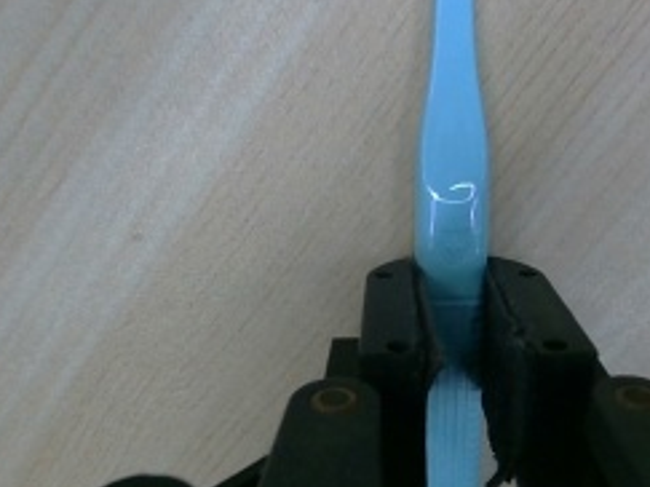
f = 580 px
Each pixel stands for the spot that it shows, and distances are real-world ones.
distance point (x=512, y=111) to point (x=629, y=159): 0.023 m.
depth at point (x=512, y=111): 0.099 m.
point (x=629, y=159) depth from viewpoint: 0.097 m.
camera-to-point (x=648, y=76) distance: 0.094 m.
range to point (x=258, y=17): 0.102 m.
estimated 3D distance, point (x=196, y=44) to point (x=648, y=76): 0.078 m.
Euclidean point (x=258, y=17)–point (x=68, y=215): 0.050 m.
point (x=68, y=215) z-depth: 0.114 m.
